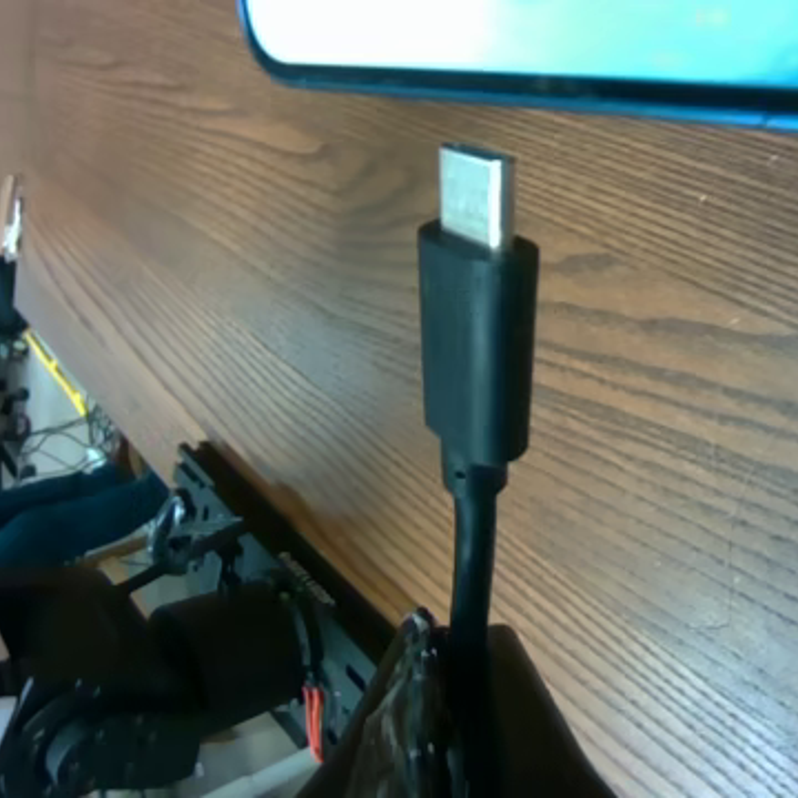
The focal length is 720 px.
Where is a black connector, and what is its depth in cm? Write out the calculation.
Pixel: (475, 258)
Endpoints: (478, 151), (478, 650)
Apparent size = 650 - 151 = 499 px
True size ~ 5.6 cm
Distance = focal length * true size / apparent size = 720 * 5.6 / 499 = 8.1 cm
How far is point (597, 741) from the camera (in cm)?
27.6
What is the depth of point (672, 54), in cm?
4.6
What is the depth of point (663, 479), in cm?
25.1
